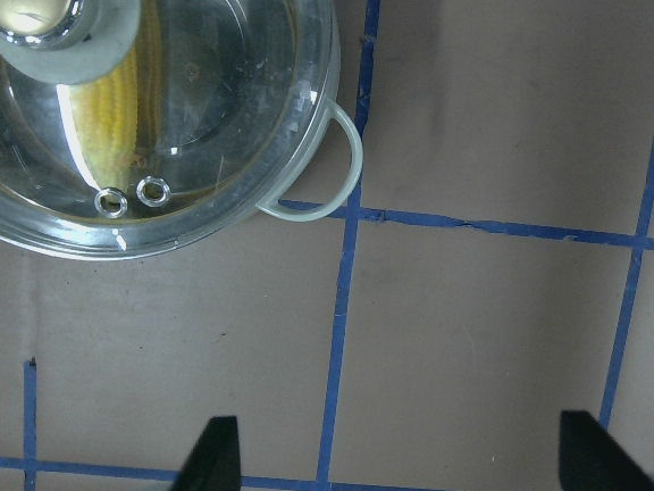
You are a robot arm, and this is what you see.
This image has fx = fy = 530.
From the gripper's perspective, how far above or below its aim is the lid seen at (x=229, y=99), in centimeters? Up by 12.6 centimetres
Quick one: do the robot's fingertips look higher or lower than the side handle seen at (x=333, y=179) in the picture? Lower
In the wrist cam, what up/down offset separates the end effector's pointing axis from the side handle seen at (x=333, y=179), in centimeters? Up by 7.2 centimetres
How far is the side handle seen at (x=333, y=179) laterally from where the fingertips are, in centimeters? Left by 3.1 centimetres
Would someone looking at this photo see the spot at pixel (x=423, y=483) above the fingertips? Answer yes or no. No
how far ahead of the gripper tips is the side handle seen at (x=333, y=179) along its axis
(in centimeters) 26.4 centimetres
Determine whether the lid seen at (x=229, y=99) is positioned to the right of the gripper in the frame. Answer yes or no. No
